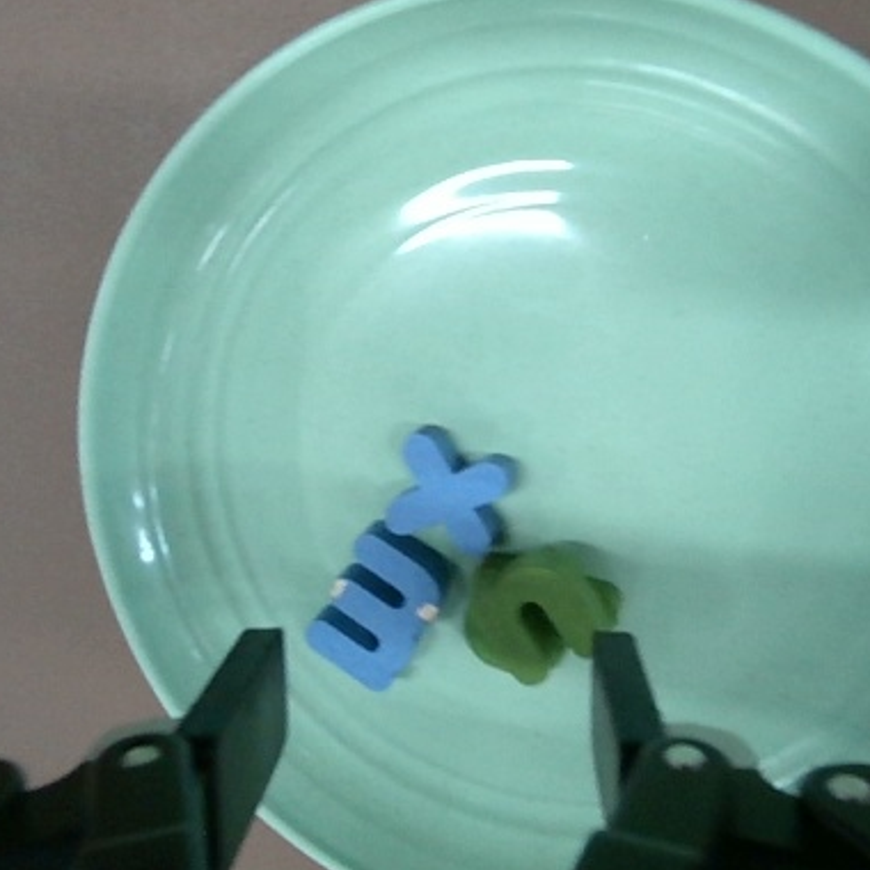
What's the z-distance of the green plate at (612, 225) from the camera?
Estimated at 0.175 m.

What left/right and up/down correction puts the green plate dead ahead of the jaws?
Approximately 0.034 m to the right and 0.090 m up.

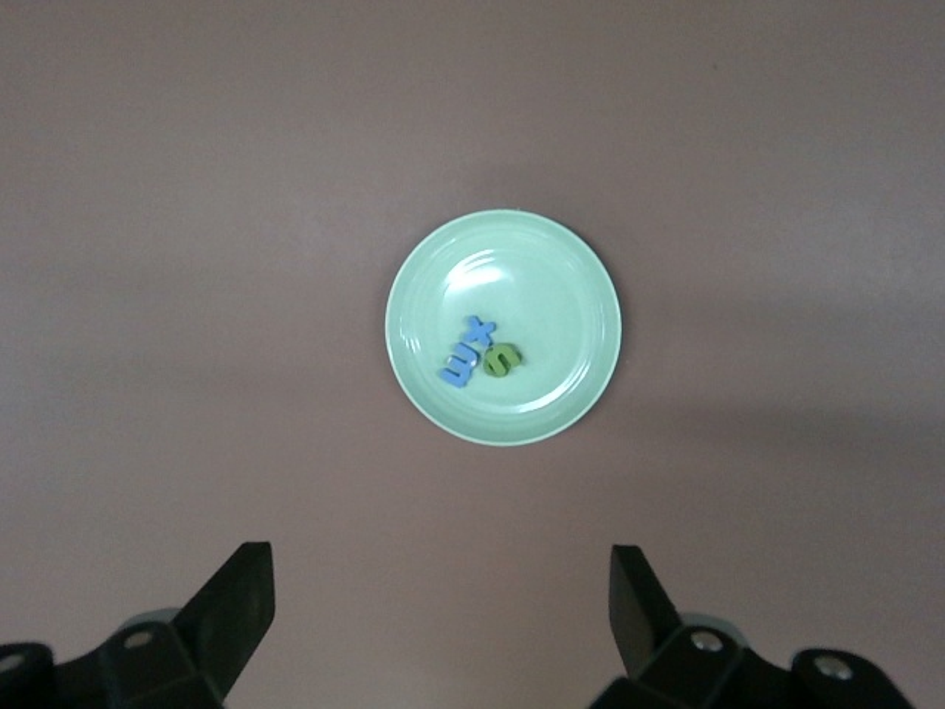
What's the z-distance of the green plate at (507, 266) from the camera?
Estimated at 0.492 m.

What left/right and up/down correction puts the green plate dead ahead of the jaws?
Approximately 0.035 m to the right and 0.114 m up.

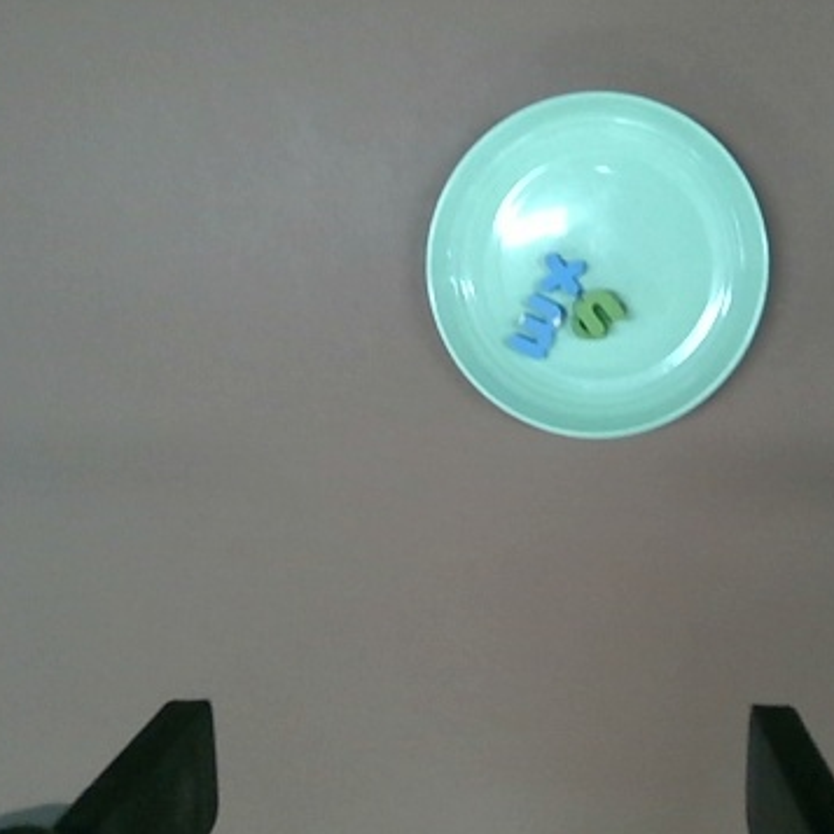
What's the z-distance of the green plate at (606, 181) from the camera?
Estimated at 0.538 m.

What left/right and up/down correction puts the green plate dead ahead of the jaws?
Approximately 0.050 m to the right and 0.167 m up.

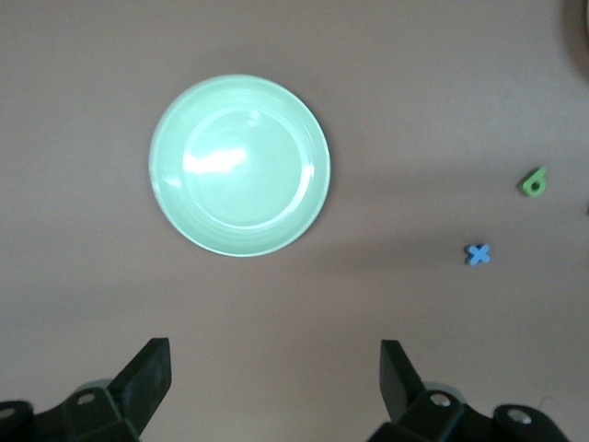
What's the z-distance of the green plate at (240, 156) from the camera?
Estimated at 0.415 m.

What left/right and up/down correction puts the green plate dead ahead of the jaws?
Approximately 0.056 m to the left and 0.120 m up.

